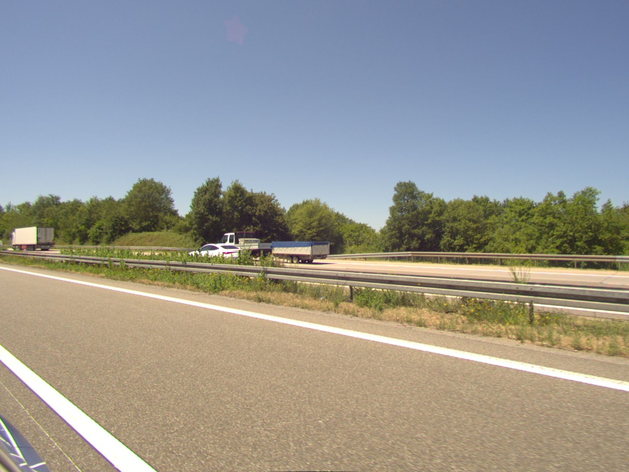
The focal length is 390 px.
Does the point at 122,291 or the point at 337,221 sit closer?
the point at 122,291

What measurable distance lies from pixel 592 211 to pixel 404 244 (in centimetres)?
2559

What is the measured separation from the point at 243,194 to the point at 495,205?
42.5 m

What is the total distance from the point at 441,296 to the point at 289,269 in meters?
4.77

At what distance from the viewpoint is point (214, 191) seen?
65.4 meters

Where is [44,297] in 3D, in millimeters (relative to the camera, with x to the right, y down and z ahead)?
(-7227, 1603, 10549)

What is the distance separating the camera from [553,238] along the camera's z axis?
173ft

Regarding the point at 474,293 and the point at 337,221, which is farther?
the point at 337,221

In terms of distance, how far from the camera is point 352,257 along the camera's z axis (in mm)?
25634

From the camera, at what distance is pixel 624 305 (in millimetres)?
5787

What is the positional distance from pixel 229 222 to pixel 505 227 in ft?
145

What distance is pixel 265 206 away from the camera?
67.4m

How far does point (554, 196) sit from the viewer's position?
185 ft

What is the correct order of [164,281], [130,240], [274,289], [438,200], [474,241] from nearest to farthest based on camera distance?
[274,289] < [164,281] < [474,241] < [438,200] < [130,240]

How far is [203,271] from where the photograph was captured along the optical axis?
13142mm

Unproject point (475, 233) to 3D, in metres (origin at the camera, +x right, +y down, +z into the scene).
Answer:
(23.95, -0.36, 58.14)

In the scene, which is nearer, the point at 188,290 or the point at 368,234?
the point at 188,290

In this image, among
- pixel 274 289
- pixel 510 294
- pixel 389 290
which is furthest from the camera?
pixel 274 289

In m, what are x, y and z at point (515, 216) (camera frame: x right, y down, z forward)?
(31.32, -2.88, 60.96)

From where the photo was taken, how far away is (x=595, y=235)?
51616 millimetres

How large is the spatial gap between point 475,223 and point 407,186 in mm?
12054

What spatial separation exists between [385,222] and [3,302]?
2241 inches

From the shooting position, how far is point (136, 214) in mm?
74863
